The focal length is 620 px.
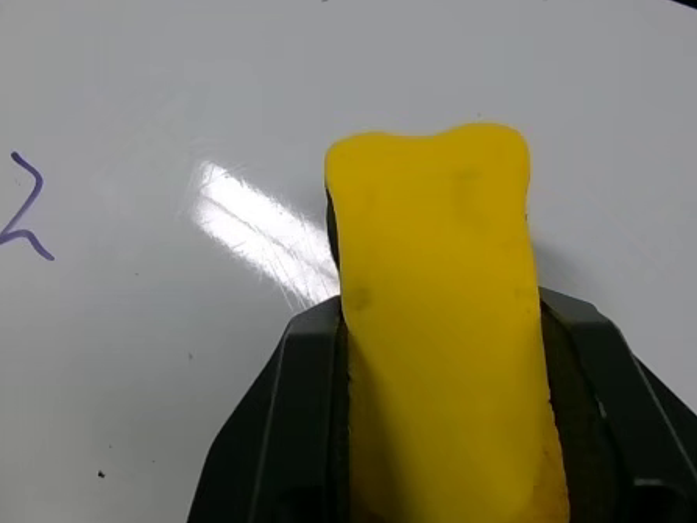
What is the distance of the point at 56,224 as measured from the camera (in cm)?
15.6

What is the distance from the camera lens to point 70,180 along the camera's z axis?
15.9 cm

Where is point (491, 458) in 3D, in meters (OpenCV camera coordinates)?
(0.018, 0.025, 0.078)

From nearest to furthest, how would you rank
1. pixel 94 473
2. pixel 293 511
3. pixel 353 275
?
pixel 293 511, pixel 353 275, pixel 94 473

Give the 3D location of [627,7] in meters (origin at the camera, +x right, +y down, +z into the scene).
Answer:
(0.066, -0.060, 0.141)

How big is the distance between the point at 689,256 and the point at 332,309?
78 mm

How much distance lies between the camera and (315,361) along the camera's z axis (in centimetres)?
7.7

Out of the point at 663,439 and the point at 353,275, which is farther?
the point at 353,275

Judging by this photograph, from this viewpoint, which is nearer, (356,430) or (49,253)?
(356,430)

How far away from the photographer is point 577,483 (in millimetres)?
71

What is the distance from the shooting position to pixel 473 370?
83 mm

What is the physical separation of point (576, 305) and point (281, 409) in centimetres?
4.8

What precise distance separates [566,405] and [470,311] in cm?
1.8

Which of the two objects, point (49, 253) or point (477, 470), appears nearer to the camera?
point (477, 470)

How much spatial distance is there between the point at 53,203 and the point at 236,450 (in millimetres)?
116

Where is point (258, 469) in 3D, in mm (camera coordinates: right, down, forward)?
(-9, 21, 64)

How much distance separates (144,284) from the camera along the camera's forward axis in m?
0.145

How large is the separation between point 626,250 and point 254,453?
9.3 centimetres

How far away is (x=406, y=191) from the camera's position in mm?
97

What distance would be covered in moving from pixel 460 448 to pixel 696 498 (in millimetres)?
28

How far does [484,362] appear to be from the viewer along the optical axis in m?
0.084

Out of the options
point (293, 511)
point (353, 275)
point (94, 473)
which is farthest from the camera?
point (94, 473)

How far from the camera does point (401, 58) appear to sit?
0.484 feet
